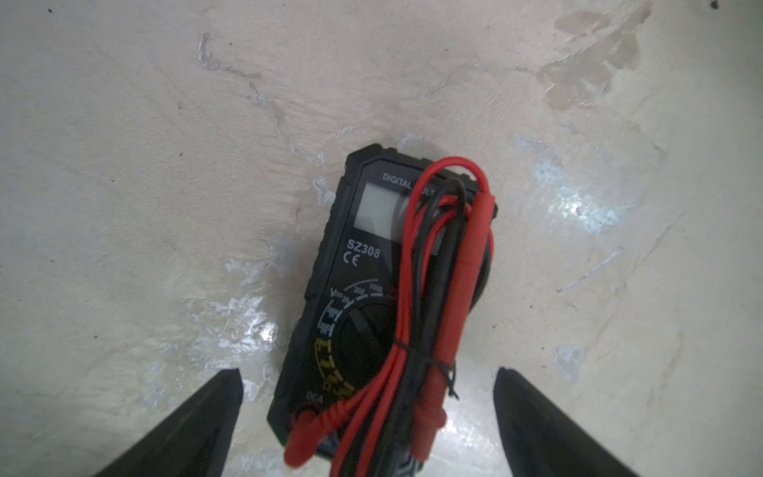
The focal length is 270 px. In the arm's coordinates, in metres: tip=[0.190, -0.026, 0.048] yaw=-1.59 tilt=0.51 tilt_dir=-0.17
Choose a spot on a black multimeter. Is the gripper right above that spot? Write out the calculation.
Black multimeter: at (372, 265)
Going straight down, the gripper lands at: (371, 383)
Error right in the image: about 0.001 m
Error up in the image: about 0.038 m
Image right, in the arm's axes = (cos(yaw), sin(yaw)) = (cos(-1.59), sin(-1.59)) = (-0.019, -1.000)
Image up, in the arm's axes = (-sin(yaw), cos(yaw)) = (1.000, -0.019)
Move = error right * image right + error up * image up = 0.001 * (-0.019, -1.000) + 0.038 * (1.000, -0.019) = (0.038, -0.002) m
Target = tip + move = (0.190, -0.026) + (0.038, -0.002) = (0.228, -0.028) m
Distance to move = sqrt(0.038^2 + (-0.002)^2) = 0.038 m
Lined up (within 0.02 m)? 0.038 >= 0.02, so no
